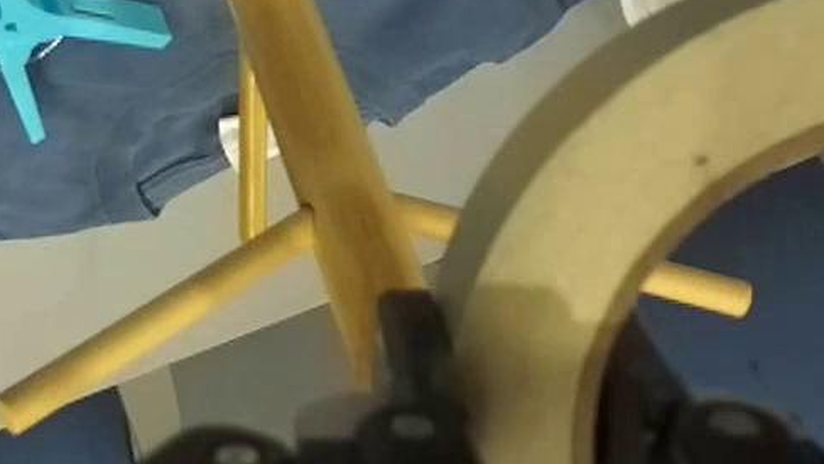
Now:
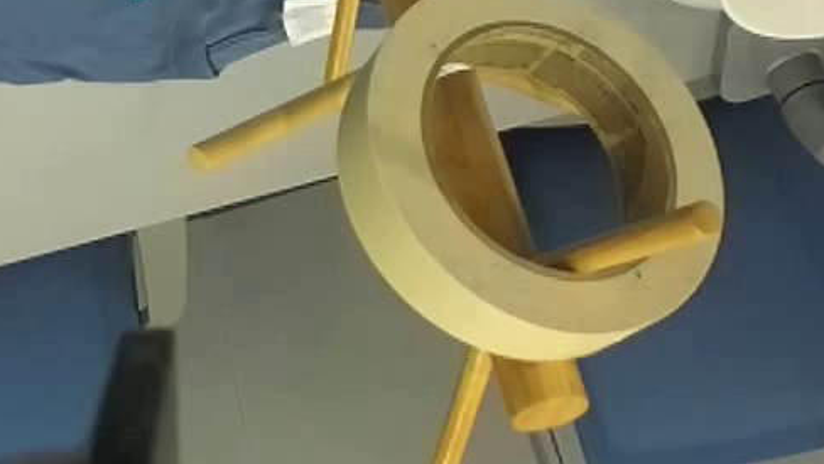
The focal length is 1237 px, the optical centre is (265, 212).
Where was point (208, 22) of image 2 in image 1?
[134, 156]
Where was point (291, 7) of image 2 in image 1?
[229, 128]
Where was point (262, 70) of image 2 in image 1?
[205, 205]
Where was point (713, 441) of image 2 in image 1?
out of view
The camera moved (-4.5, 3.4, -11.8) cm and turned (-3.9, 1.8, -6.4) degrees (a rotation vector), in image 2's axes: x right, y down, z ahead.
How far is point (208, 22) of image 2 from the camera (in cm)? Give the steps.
In image 1: (134, 156)
Lens distortion: small
With the camera's turn undone = (134, 156) rotated by (3.9, -1.8, 6.4) degrees = (106, 54)
Disparity in x = 106 − 208 = -102 px
Pixels from centre = 106 − 265 = -159 px
Depth = (focal length × move right − pixels from centre × move ahead) ÷ disparity = (1237 × (-4.5) − (-159) × (-11.8)) ÷ (-102) = (-5566.5 − 1876.2) ÷ (-102) = -7442.7 ÷ (-102) = 73.0 cm
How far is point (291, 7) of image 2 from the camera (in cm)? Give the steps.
In image 1: (229, 128)
Lens distortion: small
With the camera's turn undone = (229, 128) rotated by (3.9, -1.8, 6.4) degrees = (204, 37)
Disparity in x = 204 − 291 = -87 px
Pixels from centre = 204 − 265 = -61 px
Depth = (focal length × move right − pixels from centre × move ahead) ÷ disparity = (1237 × (-4.5) − (-61) × (-11.8)) ÷ (-87) = (-5566.5 − 719.8) ÷ (-87) = -6286.3 ÷ (-87) = 72.3 cm
